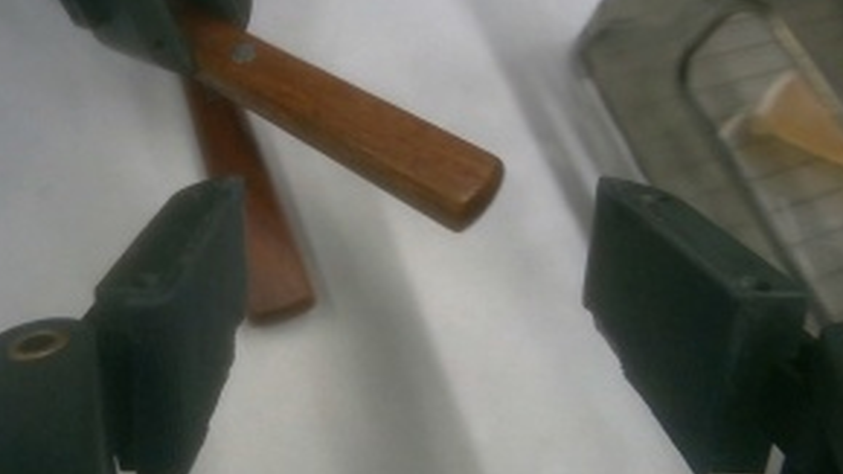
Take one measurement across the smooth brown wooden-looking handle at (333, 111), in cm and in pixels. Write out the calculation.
Actual span ≈ 1.4 cm
Edge pixels: (316, 147), (347, 85)
Span in pixels = √((347 - 316)² + (147 - 85)²) = 69 px
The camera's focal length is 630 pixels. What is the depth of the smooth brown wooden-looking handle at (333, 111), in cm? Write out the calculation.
Depth = focal length · actual span / span in pixels = 630 · 1.4 / 69 = 12.8 cm
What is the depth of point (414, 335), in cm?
15.3
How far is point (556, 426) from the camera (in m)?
0.148
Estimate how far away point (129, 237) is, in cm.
15.6
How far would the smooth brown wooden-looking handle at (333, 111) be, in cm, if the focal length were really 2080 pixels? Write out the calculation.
Depth = focal length · actual span / span in pixels = 2080 · 1.4 / 69 = 42.2 cm
